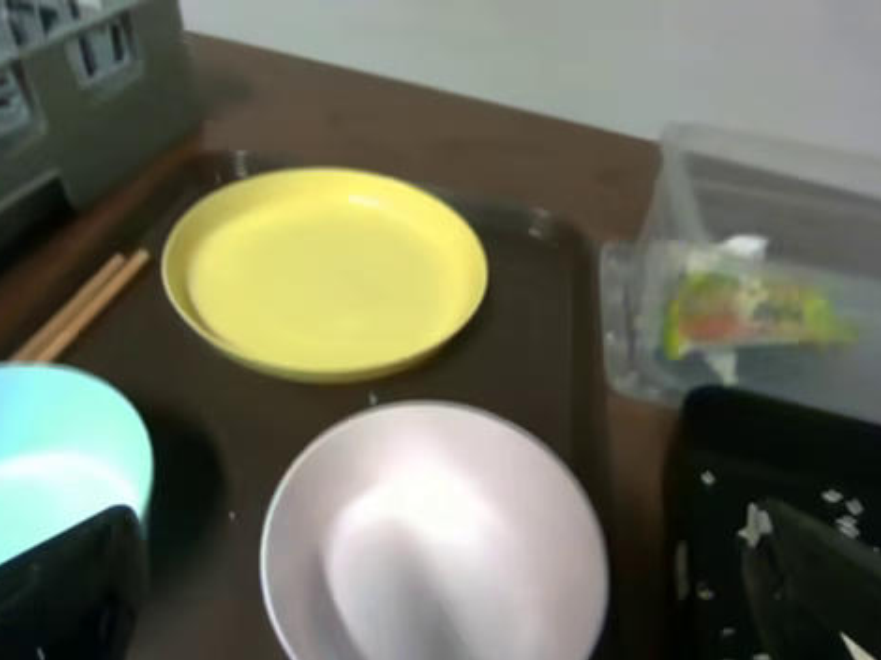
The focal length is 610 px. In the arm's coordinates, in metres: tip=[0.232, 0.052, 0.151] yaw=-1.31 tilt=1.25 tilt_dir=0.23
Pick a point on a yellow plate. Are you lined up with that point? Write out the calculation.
Yellow plate: at (328, 265)
Where the gripper would land if it went straight down: below the image
Offset right in the image ≈ -0.051 m
Offset up in the image ≈ 0.258 m
Image right, in the arm's axes = (cos(yaw), sin(yaw)) = (cos(-1.31), sin(-1.31)) = (0.258, -0.966)
Image up, in the arm's axes = (-sin(yaw), cos(yaw)) = (0.966, 0.258)
Move = offset right × image right + offset up × image up = -0.051 × (0.258, -0.966) + 0.258 × (0.966, 0.258) = (0.236, 0.116) m
Goal = tip + move = (0.232, 0.052) + (0.236, 0.116) = (0.468, 0.168) m
Distance to move = √(0.236² + 0.116²) = 0.263 m
Lined up (within 0.02 m)? 0.263 ≥ 0.02, so no
